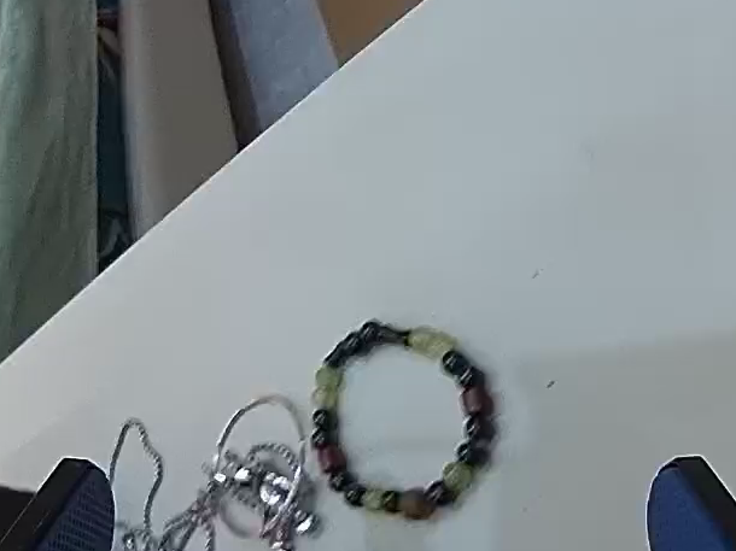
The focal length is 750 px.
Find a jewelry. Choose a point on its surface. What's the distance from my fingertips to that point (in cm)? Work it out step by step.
Where the fingertips would meet: at (381, 474), depth ≈ 12.9 cm
Jewelry: at (402, 503), depth ≈ 20.6 cm
Ahead = object depth - fingertip depth = 20.6 - 12.9 = 7.7 cm
Right of the fingertips ≈ 0.7 cm
Down from the fingertips ≈ 3.1 cm
Straight-line distance = sqrt(ahead^2 + right^2 + down^2) = sqrt(7.7^2 + 0.7^2 + 3.1^2) = 8.3 cm
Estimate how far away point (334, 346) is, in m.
0.240
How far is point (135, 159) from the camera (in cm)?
70.0
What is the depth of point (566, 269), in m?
0.202
